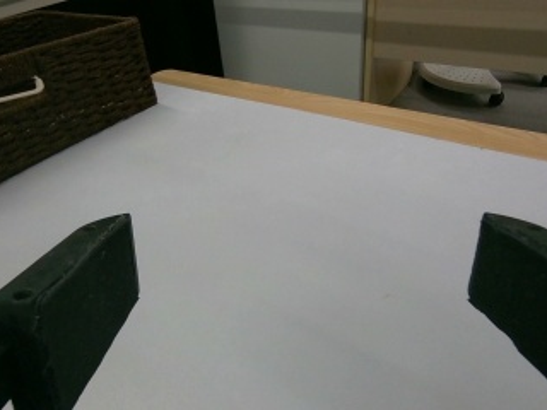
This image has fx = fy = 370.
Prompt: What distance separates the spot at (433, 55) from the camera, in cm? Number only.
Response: 133.3

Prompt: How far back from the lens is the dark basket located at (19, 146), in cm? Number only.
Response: 41.8

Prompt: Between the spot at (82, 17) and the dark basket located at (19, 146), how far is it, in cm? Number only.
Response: 24.3

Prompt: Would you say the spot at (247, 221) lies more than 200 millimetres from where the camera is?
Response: yes

